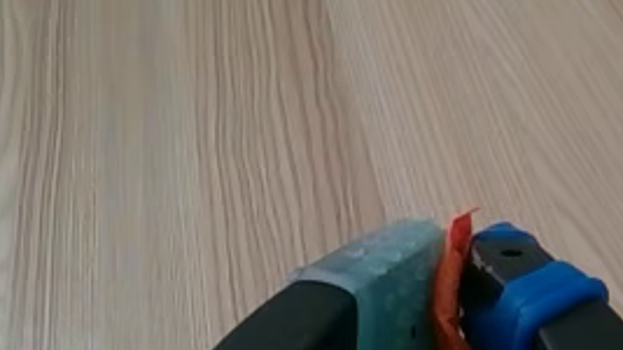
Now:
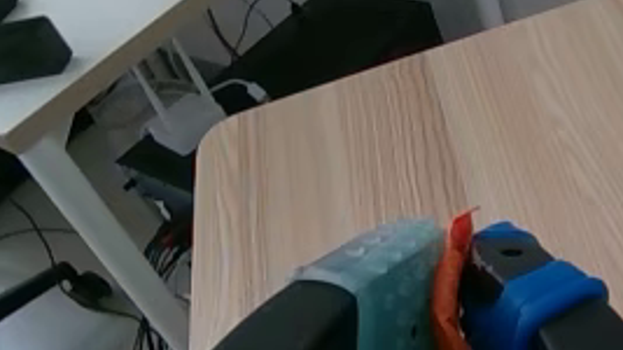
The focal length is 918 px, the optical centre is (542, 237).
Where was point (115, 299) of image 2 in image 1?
out of view
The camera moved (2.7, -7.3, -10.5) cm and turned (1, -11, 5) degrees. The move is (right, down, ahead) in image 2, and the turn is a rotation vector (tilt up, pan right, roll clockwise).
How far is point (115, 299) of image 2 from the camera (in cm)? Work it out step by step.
Same point in image 1: out of view, so can't triangulate
Depth by eye ≈ 182.5 cm
